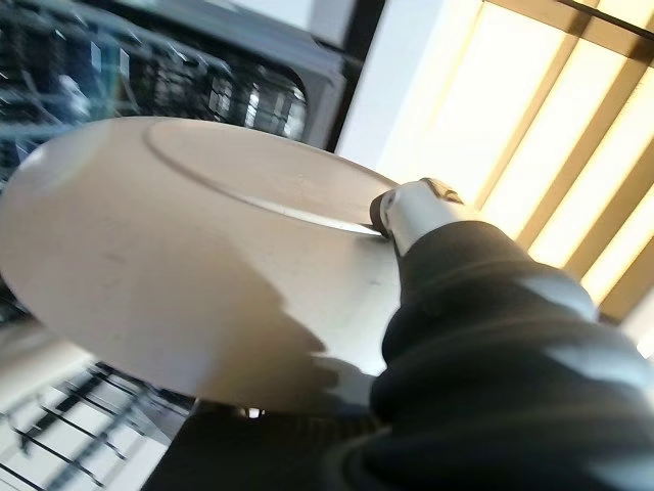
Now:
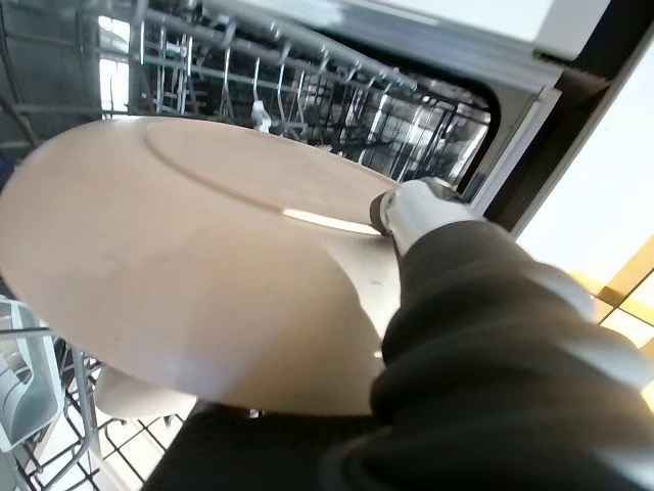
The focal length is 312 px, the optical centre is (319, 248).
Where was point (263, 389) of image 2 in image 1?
moved
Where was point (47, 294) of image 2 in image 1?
moved
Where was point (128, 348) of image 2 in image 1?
moved
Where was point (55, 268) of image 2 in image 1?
moved
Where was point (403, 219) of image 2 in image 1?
on the gripper
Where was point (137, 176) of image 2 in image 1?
moved
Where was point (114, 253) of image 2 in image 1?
moved
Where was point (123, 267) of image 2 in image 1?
moved
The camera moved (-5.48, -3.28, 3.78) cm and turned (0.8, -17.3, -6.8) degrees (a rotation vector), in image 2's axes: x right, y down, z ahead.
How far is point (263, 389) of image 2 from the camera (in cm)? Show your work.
Match in image 1: it moved, so can't triangulate
Estimated depth ≈ 7.7 cm
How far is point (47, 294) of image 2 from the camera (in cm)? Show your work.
Match in image 1: it moved, so can't triangulate
Estimated depth ≈ 8.2 cm
